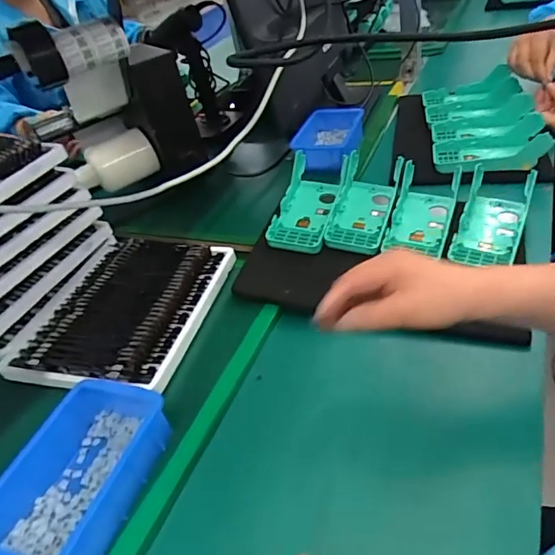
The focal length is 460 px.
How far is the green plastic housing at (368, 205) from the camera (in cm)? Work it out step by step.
Opposite edges: (399, 158), (369, 255)
True size ~ 14.0 cm
Size in pixels = sqrt((399 - 369)**2 + (255 - 158)**2) = 102 px
Distance from the camera = focal length * true size / size in pixels = 460 * 14.0 / 102 = 63.1 cm
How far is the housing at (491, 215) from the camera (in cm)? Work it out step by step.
Opposite edges: (532, 170), (502, 265)
True size ~ 12.8 cm
Size in pixels = sqrt((532 - 502)**2 + (265 - 170)**2) = 100 px
Distance from the camera = focal length * true size / size in pixels = 460 * 12.8 / 100 = 58.9 cm
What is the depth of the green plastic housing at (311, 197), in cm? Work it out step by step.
Opposite edges: (345, 157), (311, 254)
True size ~ 14.4 cm
Size in pixels = sqrt((345 - 311)**2 + (254 - 157)**2) = 103 px
Distance from the camera = focal length * true size / size in pixels = 460 * 14.4 / 103 = 64.3 cm
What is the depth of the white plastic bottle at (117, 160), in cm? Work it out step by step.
Opposite edges: (78, 179), (152, 146)
True size ~ 13.4 cm
Size in pixels = sqrt((152 - 78)**2 + (179 - 146)**2) = 81 px
Distance from the camera = focal length * true size / size in pixels = 460 * 13.4 / 81 = 76.1 cm
